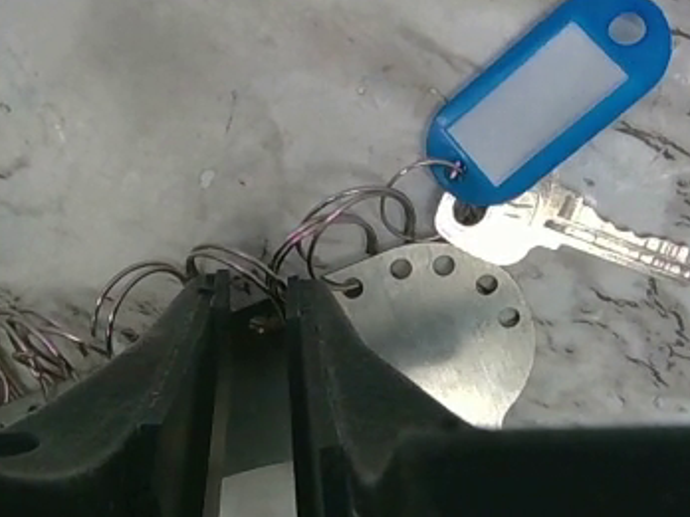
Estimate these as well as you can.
Of the spot at (379, 268) and the spot at (189, 512), the one nearer the lens is the spot at (189, 512).
The real-world distance between the spot at (673, 280) and the spot at (318, 375) is approximately 9.2 centimeters.
The spot at (673, 280) lies at roughly 15.8 centimeters from the camera.
The spot at (108, 38) is farther from the camera than the spot at (657, 514) by 11.3 centimeters.
Looking through the camera, the spot at (318, 375) is about 9.7 centimeters away.
The spot at (540, 236) lies at roughly 15.6 centimeters from the camera.
The estimated distance from the spot at (657, 514) to the spot at (540, 236) is 12.7 centimeters.
The 3D distance between the spot at (108, 38) and the spot at (189, 512) comes to 9.0 centimeters.
